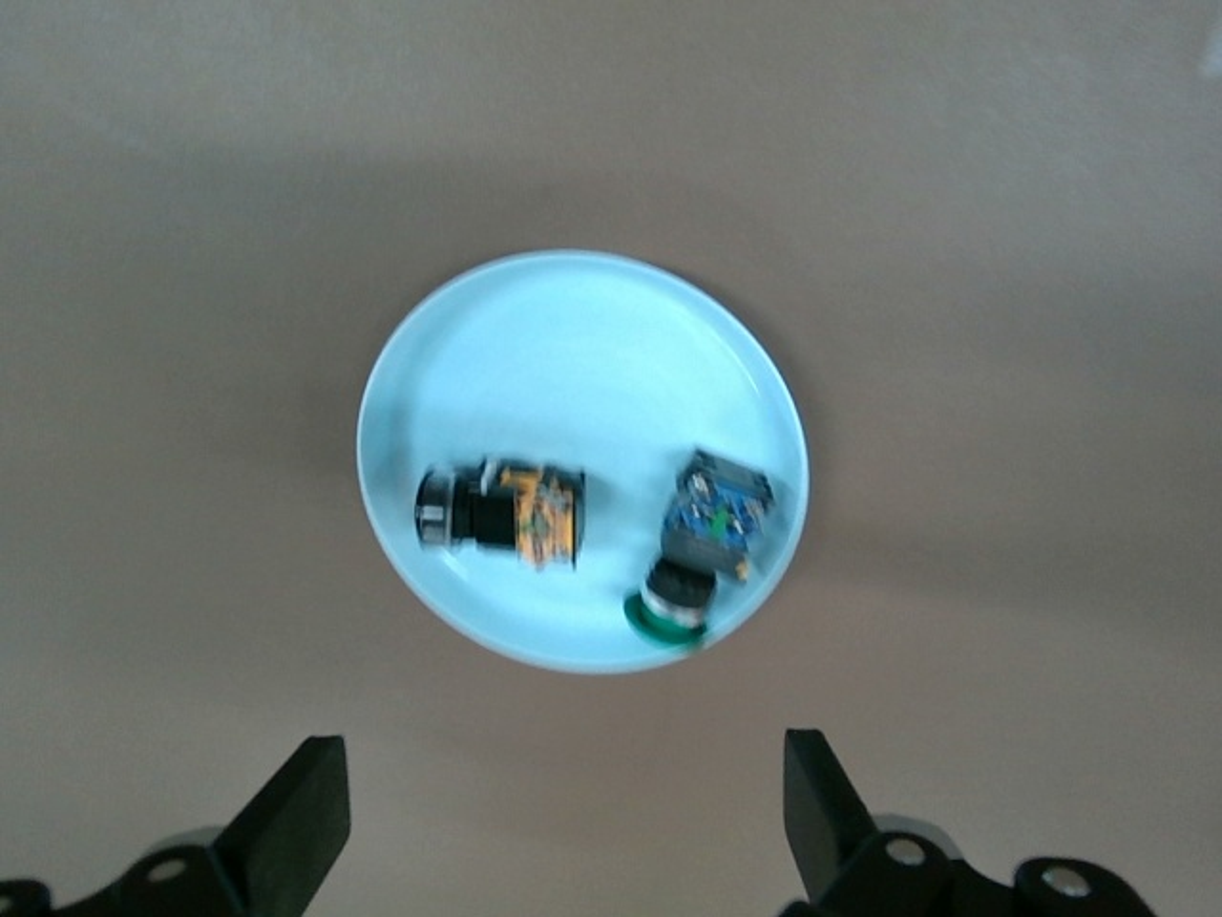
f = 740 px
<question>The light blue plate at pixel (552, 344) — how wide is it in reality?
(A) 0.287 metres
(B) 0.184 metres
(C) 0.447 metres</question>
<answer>B</answer>
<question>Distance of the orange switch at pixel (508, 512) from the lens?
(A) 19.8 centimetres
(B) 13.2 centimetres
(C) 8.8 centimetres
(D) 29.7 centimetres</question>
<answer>D</answer>
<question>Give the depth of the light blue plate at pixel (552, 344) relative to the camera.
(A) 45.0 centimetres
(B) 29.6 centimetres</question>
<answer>B</answer>
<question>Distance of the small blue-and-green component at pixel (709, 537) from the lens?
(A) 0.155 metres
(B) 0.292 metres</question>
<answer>B</answer>
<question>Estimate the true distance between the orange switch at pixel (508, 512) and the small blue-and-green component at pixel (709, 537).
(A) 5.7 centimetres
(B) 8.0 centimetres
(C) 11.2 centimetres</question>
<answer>B</answer>
